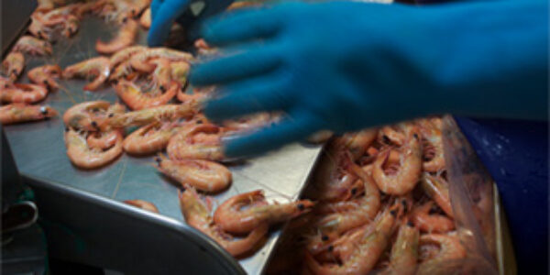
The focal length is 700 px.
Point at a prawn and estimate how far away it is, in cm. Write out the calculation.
Pixel: (256, 212)
Edges: (214, 216), (313, 205)
Size in the image = √((313 − 214)² + (216 − 205)²) = 100 px
True size ≈ 9.0 cm
Distance from the camera = focal length × true size ÷ size in the image = 700 × 9.0 ÷ 100 = 63.0 cm
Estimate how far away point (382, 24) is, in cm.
42.5
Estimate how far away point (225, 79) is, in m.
0.454
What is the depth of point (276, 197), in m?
0.658
